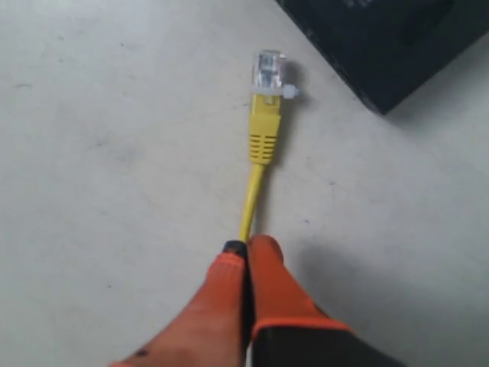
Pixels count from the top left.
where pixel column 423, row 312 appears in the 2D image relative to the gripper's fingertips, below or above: below
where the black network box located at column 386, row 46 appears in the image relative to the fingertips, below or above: above
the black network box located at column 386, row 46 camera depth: 110 mm
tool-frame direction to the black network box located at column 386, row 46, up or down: up
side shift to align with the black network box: 40 mm right
